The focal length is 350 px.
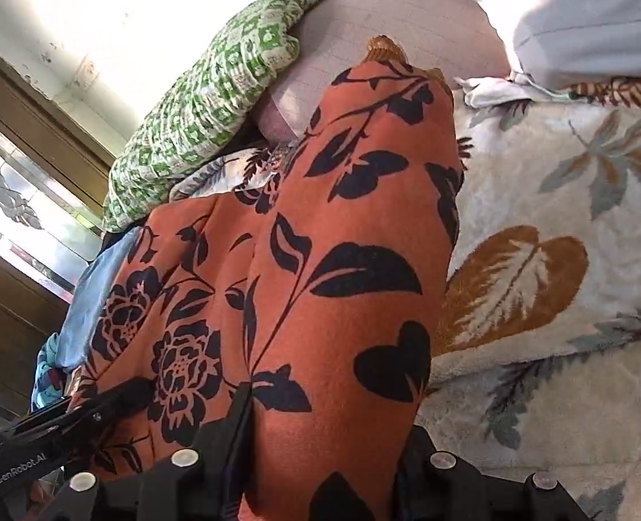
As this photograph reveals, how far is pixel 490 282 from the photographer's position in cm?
27.5

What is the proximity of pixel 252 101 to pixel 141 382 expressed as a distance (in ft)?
1.806

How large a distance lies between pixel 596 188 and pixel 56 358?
3.313 ft

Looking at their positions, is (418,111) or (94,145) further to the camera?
(94,145)

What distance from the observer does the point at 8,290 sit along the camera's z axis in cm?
84.0

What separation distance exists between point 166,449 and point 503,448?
209mm

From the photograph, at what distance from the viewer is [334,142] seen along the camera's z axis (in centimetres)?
13.2

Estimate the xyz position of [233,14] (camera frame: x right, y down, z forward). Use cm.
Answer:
(-22.1, -66.2, 74.0)

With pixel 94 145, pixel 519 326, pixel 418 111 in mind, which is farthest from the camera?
pixel 94 145

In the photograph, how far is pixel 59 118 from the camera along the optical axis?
3.354ft

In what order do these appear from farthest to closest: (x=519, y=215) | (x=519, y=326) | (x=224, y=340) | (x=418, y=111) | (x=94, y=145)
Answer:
(x=94, y=145)
(x=519, y=215)
(x=519, y=326)
(x=224, y=340)
(x=418, y=111)

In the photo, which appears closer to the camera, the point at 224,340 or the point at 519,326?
the point at 224,340

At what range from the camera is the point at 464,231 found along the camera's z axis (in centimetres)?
32.1

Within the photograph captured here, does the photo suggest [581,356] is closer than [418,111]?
No

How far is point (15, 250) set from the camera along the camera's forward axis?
2.895ft

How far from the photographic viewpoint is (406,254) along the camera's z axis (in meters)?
0.101

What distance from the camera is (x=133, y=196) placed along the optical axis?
72.8cm

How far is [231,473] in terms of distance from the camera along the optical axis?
0.233 feet

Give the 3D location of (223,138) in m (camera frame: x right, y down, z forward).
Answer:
(-0.190, -0.246, 0.649)

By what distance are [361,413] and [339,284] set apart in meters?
0.036

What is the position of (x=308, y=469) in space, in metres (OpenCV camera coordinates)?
(-0.003, 0.051, 0.075)

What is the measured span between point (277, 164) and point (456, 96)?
0.319 meters

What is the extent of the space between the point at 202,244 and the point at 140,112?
48.08 inches
